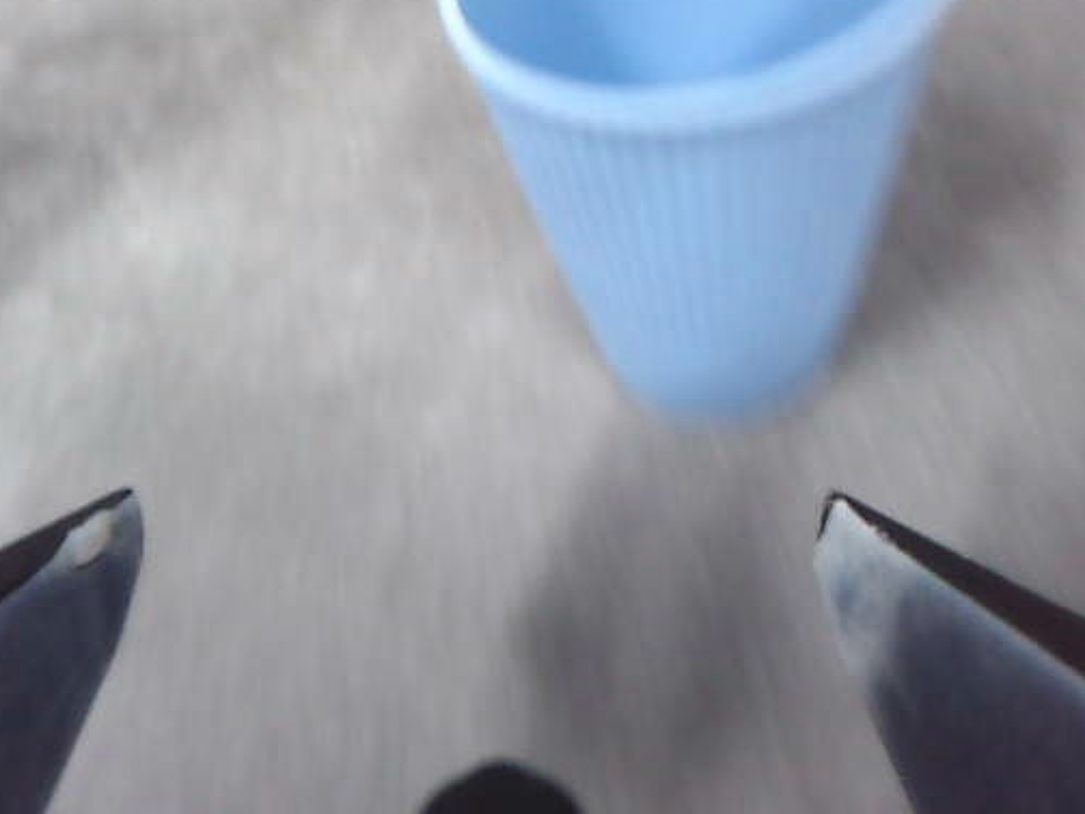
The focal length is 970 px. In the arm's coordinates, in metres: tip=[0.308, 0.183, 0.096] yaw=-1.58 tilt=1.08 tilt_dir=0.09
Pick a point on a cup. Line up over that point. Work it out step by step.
Cup: at (695, 5)
Spot straight below the gripper: (558, 719)
Gap right in the picture: about 0.044 m
Gap up in the picture: about 0.120 m
Picture right, in the arm's axes = (cos(yaw), sin(yaw)) = (cos(-1.58), sin(-1.58)) = (-0.009, -1.000)
Picture up, in the arm's axes = (-sin(yaw), cos(yaw)) = (1.000, -0.009)
Move = gap right * picture right + gap up * picture up = 0.044 * (-0.009, -1.000) + 0.120 * (1.000, -0.009) = (0.120, -0.045) m
Goal = tip + move = (0.308, 0.183) + (0.120, -0.045) = (0.428, 0.138) m
Length of the move = sqrt(0.120^2 + (-0.045)^2) = 0.128 m
Lined up already (within 0.02 m)? 0.128 >= 0.02, so no
